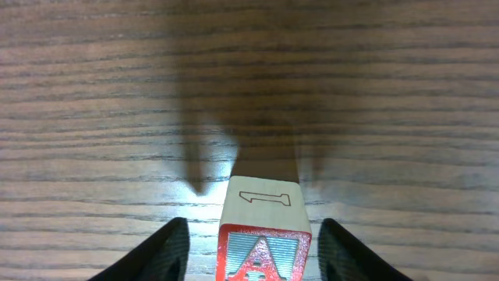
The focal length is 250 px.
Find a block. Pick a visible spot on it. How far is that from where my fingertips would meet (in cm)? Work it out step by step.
Where the fingertips would meet: pixel (248, 230), depth ≈ 9.5 cm
Block: pixel (266, 231), depth ≈ 7.8 cm
Ahead = object depth − fingertip depth = 7.8 − 9.5 = -1.7 cm
Right of the fingertips ≈ 0.6 cm
Down from the fingertips ≈ -0.6 cm
Distance = √(ahead² + right² + down²) = √((-1.7)² + 0.6² + (-0.6)²) = 1.9 cm
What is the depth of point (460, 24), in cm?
8.5
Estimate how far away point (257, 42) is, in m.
0.089
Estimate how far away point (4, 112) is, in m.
0.100
